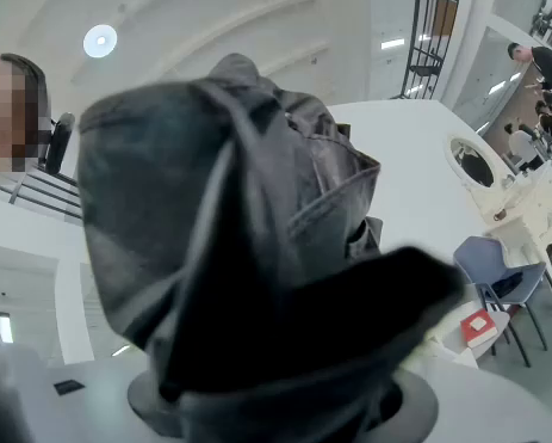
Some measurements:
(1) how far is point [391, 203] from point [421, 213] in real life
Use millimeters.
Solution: The distance of point [421, 213] from point [391, 203] is about 253 millimeters.
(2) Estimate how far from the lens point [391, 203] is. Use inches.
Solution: The depth of point [391, 203] is 50.4 inches.
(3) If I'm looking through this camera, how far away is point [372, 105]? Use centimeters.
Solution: From where the picture was taken, point [372, 105] is about 171.6 centimeters away.
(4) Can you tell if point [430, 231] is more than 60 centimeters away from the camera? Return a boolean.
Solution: true
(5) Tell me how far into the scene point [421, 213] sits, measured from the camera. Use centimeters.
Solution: The distance between the lens and point [421, 213] is 118.6 centimeters.
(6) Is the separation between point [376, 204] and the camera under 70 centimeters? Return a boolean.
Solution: false
